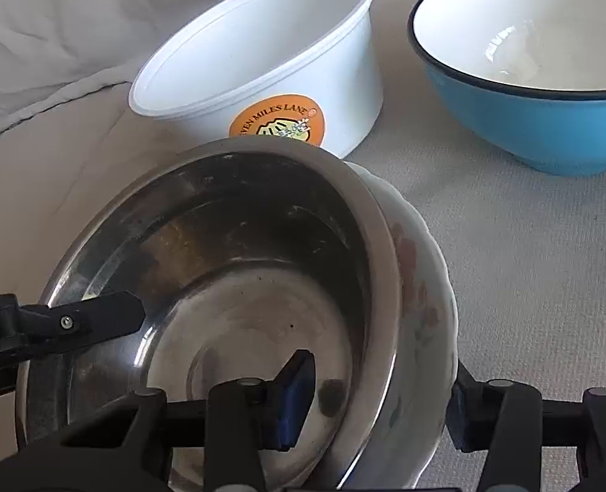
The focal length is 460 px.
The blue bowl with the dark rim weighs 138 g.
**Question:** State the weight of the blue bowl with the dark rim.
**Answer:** 138 g

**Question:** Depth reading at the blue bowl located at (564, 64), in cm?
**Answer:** 20.2 cm

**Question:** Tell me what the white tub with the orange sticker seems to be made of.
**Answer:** Plastic

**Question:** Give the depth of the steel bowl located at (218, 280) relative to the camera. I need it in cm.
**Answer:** 18.6 cm

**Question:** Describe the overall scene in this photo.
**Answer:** Several bowls and a white tub sit on a pale, fabric-like surface. A metal bowl is in front, overlapping a pale bowl with a floral pattern, while the tub and a blue bowl are farther back. Black gripper parts reach in from the lower part of the view.

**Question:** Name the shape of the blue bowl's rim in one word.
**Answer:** Round

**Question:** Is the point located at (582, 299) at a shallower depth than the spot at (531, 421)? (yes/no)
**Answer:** No

